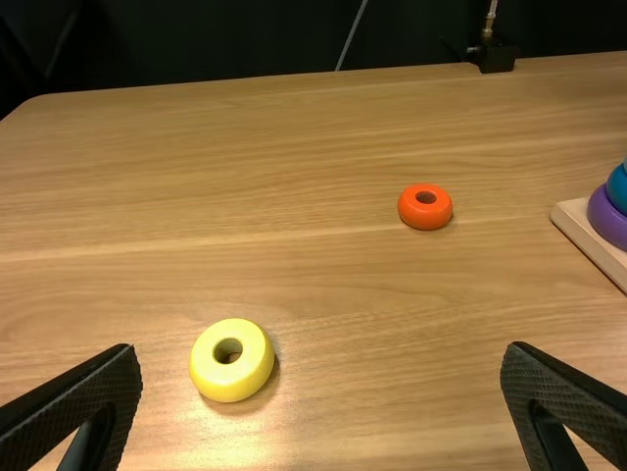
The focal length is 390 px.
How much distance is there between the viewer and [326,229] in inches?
12.45

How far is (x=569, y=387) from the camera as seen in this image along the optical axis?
65 mm

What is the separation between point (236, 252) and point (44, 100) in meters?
0.469

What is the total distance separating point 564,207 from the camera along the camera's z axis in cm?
29.2

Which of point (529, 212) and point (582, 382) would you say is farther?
point (529, 212)

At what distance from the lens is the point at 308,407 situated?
21.0 centimetres

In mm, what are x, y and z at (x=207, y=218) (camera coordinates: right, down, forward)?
(-96, -13, 336)

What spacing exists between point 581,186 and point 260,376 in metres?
0.320

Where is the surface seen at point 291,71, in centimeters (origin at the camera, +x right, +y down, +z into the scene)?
(-4.2, -27.2, 64.0)

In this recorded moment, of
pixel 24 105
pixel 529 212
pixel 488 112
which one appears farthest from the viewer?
pixel 24 105

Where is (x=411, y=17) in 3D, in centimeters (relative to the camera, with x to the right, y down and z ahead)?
(15.2, -34.6, 60.7)

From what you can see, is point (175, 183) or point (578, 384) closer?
point (578, 384)

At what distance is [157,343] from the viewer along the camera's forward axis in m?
0.245

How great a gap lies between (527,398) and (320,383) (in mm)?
161

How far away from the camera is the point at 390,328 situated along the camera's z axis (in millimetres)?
244

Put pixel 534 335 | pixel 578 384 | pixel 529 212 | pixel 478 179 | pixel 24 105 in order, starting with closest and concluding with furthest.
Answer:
pixel 578 384 < pixel 534 335 < pixel 529 212 < pixel 478 179 < pixel 24 105

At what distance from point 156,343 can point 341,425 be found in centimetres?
12.7

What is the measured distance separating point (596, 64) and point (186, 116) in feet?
1.886

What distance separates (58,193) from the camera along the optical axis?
377 millimetres

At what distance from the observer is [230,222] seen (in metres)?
0.329

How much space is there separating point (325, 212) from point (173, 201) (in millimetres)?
144

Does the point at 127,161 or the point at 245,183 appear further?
the point at 127,161

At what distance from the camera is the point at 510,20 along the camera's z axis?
63.7cm
